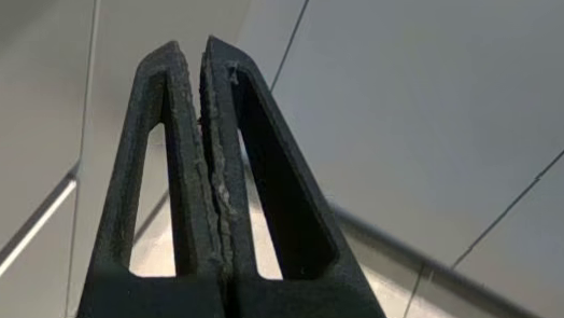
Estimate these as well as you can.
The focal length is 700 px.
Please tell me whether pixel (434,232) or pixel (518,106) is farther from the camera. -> Pixel (434,232).
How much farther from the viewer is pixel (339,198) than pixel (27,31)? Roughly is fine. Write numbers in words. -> Seventy centimetres.
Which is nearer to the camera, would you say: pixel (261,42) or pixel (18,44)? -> Pixel (18,44).
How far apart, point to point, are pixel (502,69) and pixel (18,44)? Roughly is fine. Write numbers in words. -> Fifty-seven centimetres.
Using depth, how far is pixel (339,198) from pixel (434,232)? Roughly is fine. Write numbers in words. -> Thirteen centimetres.
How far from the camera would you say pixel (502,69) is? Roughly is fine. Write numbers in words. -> Seventy-eight centimetres.
